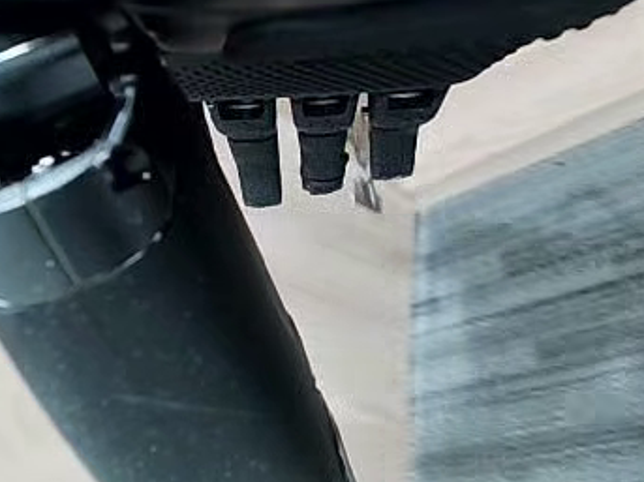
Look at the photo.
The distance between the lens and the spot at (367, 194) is 59.9 cm.
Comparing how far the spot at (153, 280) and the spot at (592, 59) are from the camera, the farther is the spot at (592, 59).
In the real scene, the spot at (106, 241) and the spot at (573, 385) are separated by 63.6 cm, point to point.
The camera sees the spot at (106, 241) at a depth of 6.0 cm.
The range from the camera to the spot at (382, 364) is 59.9 cm.
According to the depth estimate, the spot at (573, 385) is 61.3 cm from the camera.
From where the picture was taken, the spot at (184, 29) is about 6.1 cm away.
